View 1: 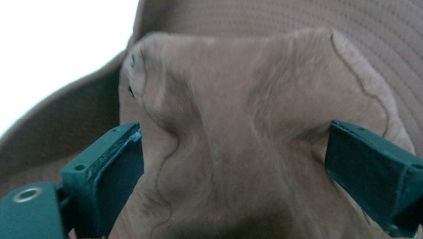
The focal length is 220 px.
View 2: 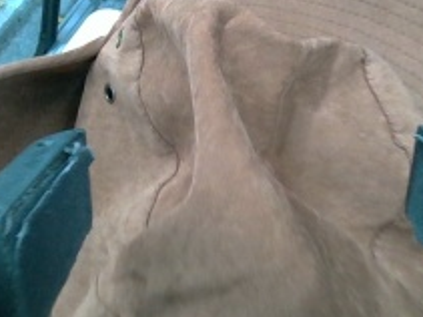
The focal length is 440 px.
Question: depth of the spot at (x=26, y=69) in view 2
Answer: 6.7 in

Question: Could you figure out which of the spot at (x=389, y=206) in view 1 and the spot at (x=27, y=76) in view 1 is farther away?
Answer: The spot at (x=27, y=76) in view 1

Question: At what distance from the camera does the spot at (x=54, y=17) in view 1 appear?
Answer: 8.8 in

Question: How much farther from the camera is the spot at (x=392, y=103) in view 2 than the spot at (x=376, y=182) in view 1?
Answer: 3.3 in

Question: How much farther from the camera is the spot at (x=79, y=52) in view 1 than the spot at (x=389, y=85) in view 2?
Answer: 2.1 in

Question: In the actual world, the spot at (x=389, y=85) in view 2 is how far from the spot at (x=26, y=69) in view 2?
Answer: 5.5 in

